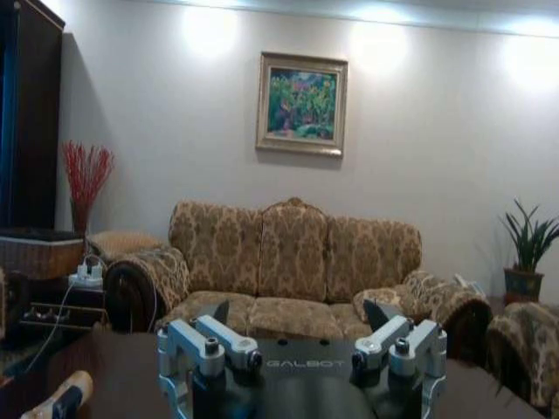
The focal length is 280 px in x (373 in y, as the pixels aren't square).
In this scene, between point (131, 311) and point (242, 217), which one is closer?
point (131, 311)

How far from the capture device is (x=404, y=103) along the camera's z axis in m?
2.584

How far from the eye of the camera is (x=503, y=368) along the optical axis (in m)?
1.524

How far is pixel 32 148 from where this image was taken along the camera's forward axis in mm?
2299

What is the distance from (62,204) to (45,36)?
3.525ft

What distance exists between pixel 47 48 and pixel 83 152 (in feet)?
2.364

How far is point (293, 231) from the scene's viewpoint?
7.507 feet

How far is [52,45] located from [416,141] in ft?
10.738

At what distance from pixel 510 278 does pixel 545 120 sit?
116.6cm

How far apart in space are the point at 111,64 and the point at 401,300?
2.832m

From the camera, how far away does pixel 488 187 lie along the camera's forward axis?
2.579 m

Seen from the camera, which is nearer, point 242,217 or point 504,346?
point 504,346

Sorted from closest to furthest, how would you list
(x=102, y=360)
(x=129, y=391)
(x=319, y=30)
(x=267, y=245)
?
(x=129, y=391) < (x=102, y=360) < (x=267, y=245) < (x=319, y=30)

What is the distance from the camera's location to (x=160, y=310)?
1.671 meters

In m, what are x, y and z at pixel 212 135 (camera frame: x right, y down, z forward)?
(-0.638, -0.521, 2.577)

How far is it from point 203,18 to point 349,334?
92.51 inches

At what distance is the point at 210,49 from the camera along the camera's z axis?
101.21 inches

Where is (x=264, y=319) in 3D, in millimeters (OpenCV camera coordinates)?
(-109, 475, 1657)

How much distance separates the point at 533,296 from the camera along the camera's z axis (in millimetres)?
2296

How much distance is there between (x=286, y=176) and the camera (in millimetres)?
2588

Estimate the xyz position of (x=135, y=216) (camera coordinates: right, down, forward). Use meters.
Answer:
(-1.336, 0.035, 2.561)

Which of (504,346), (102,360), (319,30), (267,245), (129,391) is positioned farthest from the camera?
(319,30)
